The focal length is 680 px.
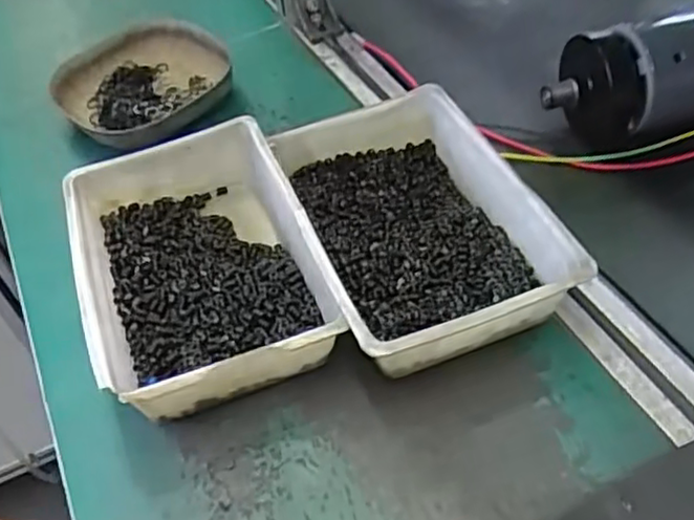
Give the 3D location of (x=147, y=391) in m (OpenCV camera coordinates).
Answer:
(-0.102, 0.067, 0.348)

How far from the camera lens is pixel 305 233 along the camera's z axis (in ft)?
1.34

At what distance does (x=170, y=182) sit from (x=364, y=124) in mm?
147

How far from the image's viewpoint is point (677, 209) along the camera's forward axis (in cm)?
45.5

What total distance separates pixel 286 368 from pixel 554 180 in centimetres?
24.5

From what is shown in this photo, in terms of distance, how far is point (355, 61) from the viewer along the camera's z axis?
598 millimetres

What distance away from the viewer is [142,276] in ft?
1.45

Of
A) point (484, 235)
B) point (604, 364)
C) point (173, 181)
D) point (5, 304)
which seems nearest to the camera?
point (604, 364)

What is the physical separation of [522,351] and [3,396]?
2.181ft

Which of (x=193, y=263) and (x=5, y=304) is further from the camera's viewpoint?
(x=5, y=304)

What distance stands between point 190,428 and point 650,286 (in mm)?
286

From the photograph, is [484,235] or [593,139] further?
[593,139]

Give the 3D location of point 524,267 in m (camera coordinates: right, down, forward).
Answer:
(0.110, 0.005, 0.420)

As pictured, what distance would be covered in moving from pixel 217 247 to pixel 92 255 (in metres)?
0.08

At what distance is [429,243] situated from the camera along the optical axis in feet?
1.46

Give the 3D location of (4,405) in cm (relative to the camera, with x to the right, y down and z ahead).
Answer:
(-41.2, 17.5, 81.9)

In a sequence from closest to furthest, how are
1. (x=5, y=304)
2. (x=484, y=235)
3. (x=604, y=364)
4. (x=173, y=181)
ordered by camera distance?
(x=604, y=364), (x=484, y=235), (x=173, y=181), (x=5, y=304)

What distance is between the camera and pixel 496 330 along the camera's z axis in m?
0.39

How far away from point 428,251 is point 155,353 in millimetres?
180

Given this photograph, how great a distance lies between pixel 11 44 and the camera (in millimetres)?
845

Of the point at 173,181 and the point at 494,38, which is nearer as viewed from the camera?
the point at 173,181

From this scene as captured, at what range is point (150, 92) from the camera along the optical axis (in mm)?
604

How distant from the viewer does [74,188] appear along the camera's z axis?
0.47 m
